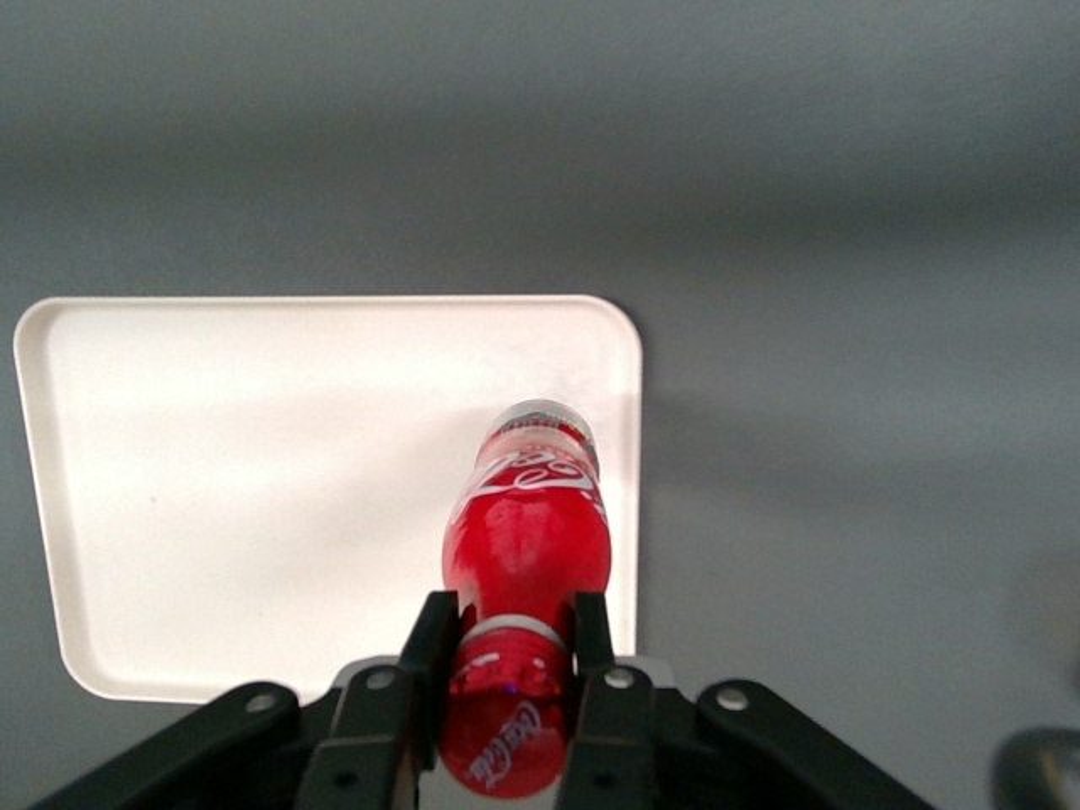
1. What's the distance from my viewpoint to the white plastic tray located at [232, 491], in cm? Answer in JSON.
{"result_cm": 40.8}
